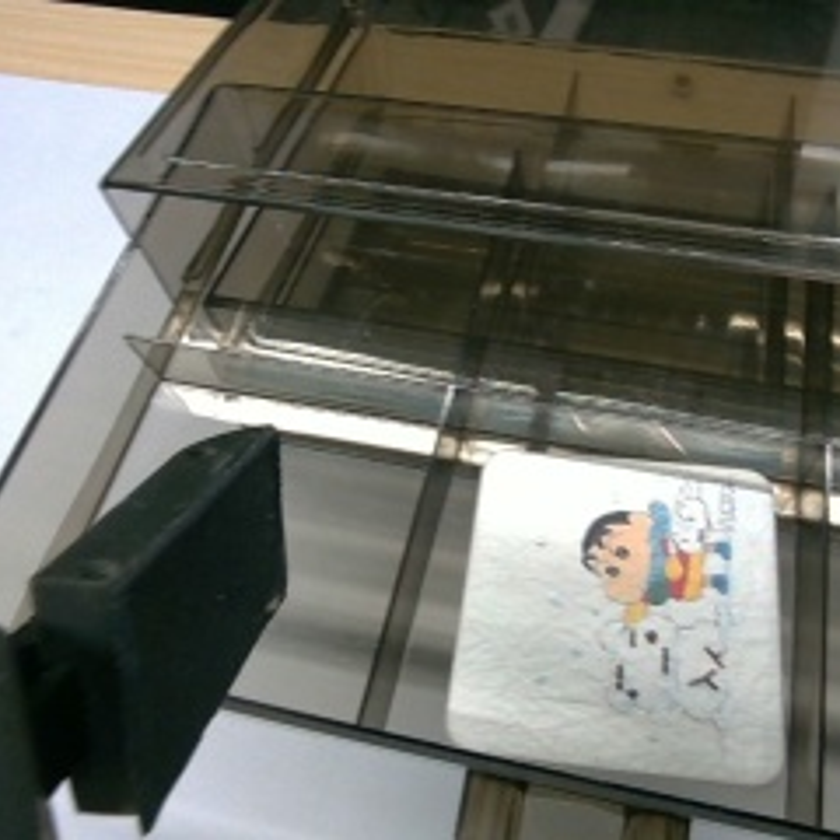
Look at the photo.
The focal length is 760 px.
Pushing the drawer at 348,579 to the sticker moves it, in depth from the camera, closer
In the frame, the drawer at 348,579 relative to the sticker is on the left.
